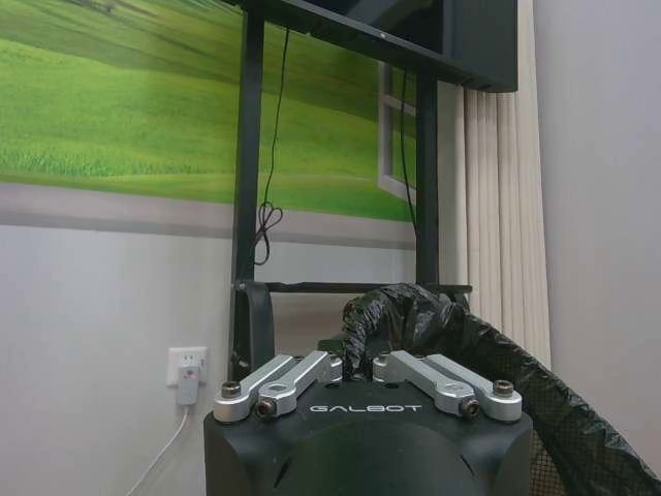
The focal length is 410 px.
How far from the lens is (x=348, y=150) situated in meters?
1.155

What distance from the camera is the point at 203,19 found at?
0.988m

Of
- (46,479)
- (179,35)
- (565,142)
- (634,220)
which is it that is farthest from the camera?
(565,142)

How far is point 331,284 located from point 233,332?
0.241 meters

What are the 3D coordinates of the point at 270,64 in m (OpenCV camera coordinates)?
(-0.164, -0.496, 1.058)

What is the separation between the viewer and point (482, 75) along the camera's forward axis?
108.7 centimetres

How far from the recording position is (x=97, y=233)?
0.858 m

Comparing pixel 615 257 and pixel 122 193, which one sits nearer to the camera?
pixel 122 193

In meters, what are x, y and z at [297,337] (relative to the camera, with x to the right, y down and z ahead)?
(-0.089, 0.215, 1.050)

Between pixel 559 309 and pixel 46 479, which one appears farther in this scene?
pixel 559 309

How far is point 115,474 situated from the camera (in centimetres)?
84.6

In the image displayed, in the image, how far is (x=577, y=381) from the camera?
3.993ft

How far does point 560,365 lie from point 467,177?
2.168 feet

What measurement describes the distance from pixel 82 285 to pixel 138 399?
0.891ft

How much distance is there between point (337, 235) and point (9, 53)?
81.0 centimetres

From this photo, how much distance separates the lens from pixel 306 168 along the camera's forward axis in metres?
1.091

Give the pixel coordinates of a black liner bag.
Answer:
(413, 309)

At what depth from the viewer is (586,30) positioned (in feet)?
4.053
